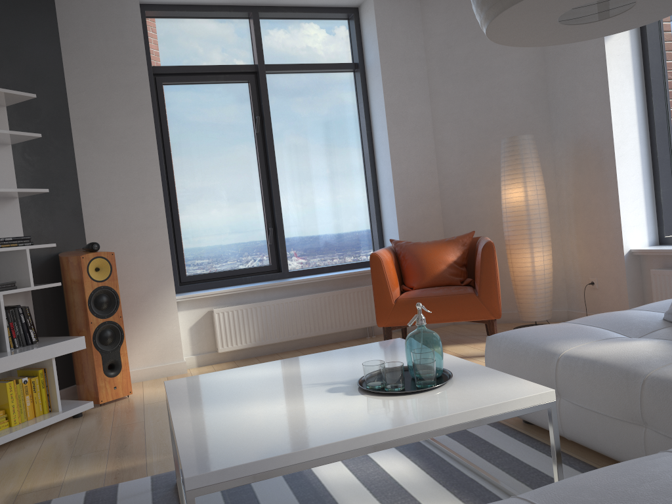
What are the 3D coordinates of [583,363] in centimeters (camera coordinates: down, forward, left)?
(42, 218, -93)

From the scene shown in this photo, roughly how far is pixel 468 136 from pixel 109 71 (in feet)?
9.78

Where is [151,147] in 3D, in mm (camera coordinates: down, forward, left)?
(-804, 4470, 1419)

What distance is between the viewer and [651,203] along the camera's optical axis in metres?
4.34

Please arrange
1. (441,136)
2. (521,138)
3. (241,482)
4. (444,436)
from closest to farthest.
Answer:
(241,482) → (444,436) → (521,138) → (441,136)

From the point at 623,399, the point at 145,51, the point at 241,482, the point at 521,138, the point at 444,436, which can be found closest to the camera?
the point at 241,482

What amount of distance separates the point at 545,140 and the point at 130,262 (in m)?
3.48

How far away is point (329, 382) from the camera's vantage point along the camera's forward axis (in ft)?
6.96

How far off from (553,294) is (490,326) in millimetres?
1195

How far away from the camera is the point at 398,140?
16.9ft

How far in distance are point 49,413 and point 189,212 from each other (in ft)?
6.71

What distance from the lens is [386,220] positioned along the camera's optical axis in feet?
17.6

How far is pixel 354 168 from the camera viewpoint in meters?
5.51

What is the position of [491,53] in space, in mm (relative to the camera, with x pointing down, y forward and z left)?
(-1698, 4979, -1328)

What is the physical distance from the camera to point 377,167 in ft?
17.7

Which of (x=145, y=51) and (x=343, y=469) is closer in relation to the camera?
(x=343, y=469)

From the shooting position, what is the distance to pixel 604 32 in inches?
64.4

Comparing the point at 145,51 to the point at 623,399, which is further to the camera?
the point at 145,51

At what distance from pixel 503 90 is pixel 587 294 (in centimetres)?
185

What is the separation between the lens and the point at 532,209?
4.45 meters

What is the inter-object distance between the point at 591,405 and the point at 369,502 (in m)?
0.88

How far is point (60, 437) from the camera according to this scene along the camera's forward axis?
10.8 feet

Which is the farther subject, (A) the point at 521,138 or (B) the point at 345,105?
(B) the point at 345,105
